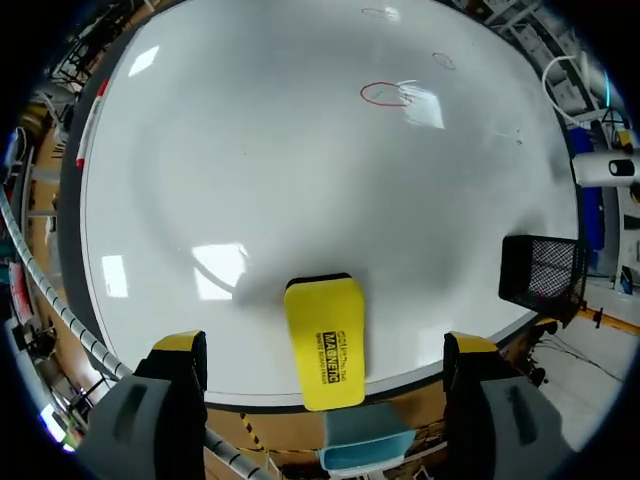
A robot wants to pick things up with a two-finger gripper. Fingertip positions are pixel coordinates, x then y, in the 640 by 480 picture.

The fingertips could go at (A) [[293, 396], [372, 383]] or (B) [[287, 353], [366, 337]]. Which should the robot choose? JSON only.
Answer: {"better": "B", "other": "off_balance"}

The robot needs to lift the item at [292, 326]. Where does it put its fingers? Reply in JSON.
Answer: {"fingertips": [[280, 347], [371, 336]]}

